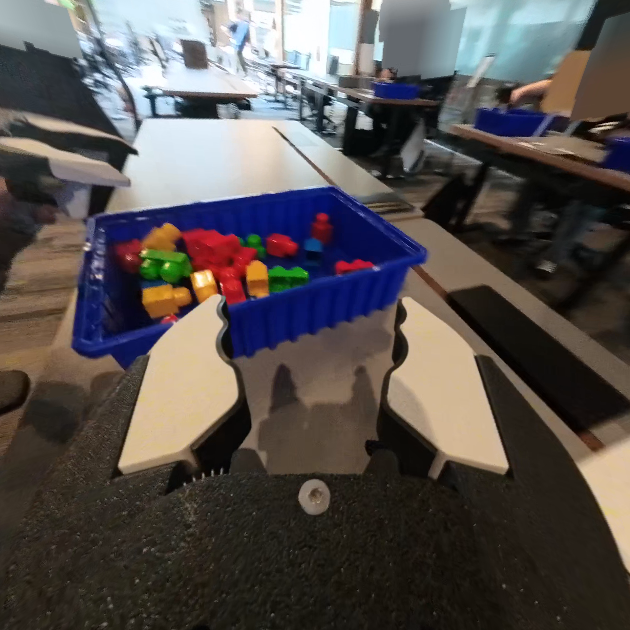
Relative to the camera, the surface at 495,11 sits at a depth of 349 cm.
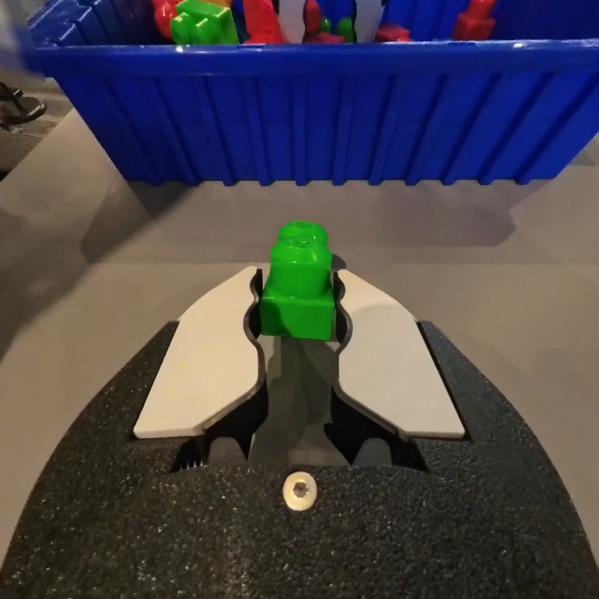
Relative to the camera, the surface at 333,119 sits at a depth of 20 cm.
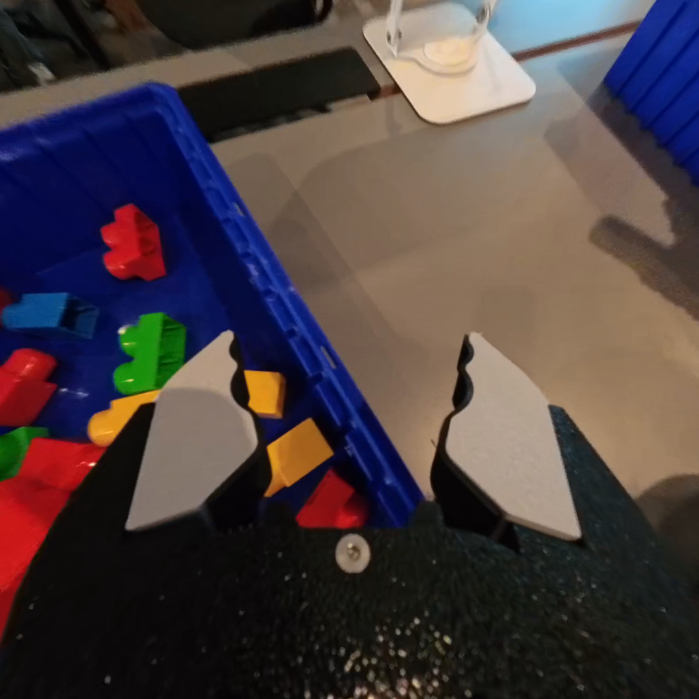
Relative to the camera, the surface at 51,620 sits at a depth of 5 cm.
